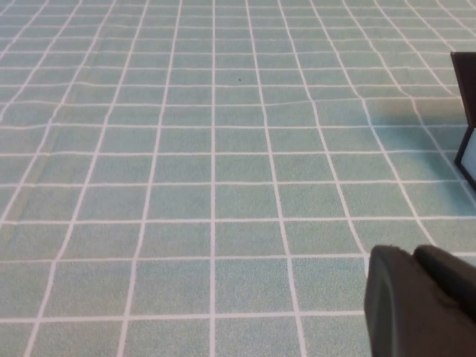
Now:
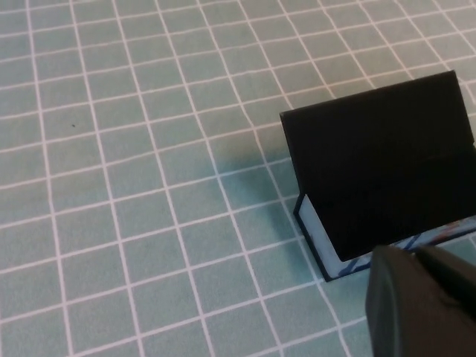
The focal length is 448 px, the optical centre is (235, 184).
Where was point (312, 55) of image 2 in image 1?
hidden
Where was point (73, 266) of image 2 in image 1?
[225, 161]
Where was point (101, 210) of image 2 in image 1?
[256, 131]
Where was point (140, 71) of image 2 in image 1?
[302, 57]
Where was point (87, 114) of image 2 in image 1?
[252, 75]
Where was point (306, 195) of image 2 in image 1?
[474, 130]
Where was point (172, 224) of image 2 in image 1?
[323, 150]
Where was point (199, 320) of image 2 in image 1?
[346, 221]
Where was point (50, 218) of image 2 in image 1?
[210, 128]
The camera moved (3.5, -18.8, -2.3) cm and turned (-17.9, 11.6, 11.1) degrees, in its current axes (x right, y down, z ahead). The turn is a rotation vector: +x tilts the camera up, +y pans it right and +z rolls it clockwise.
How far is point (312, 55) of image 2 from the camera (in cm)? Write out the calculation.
In image 1: hidden, so can't triangulate
Estimated depth ≈ 50.5 cm
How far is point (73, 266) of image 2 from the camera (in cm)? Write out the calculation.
In image 1: (225, 161)
Lens distortion: small
Without the rotation = (225, 161) rotated by (17.9, -11.6, -11.1) degrees = (109, 23)
Parallax in y = 23 - 266 = -243 px
Pixels from centre = 23 - 184 = -161 px
Depth = (focal length * move down - pixels from centre * move ahead) / parallax = (448 * (-18.8) - (-161) * (-2.3)) / (-243) = (-8422.4 - 370.3) / (-243) = -8792.7 / (-243) = 36.2 cm
